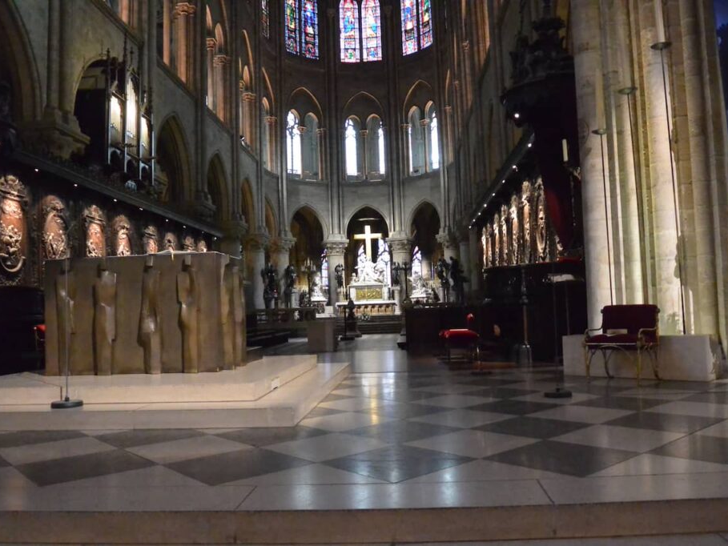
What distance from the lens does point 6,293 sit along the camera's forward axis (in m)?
11.1

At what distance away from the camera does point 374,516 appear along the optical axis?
8.31 feet

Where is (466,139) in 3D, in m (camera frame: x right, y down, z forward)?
(4.32, -5.62, 25.85)

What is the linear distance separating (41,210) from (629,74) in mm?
11203

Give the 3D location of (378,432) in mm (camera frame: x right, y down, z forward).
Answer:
(100, 1097, 4229)

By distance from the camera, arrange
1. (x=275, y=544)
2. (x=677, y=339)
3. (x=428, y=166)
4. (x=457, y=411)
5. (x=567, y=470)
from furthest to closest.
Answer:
(x=428, y=166) → (x=677, y=339) → (x=457, y=411) → (x=567, y=470) → (x=275, y=544)

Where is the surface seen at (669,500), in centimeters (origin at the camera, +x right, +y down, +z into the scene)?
(126, 93, 249)

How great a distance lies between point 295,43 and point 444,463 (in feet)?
124

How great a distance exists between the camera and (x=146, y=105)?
59.3 feet

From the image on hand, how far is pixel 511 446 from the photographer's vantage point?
3.62 meters

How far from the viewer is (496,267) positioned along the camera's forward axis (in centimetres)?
1218

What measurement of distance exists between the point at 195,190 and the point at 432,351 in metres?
13.3

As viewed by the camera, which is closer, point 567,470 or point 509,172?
point 567,470

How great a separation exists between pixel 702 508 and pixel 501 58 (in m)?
16.9

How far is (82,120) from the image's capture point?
15760 millimetres

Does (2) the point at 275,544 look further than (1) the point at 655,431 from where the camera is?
No

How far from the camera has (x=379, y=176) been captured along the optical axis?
38.9 meters

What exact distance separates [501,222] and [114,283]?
46.1ft

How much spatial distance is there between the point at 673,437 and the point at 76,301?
16.0ft

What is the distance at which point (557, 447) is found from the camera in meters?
3.55

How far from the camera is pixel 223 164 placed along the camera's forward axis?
2684 centimetres

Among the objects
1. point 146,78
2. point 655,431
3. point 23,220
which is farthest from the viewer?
point 146,78

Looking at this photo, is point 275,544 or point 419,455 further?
point 419,455
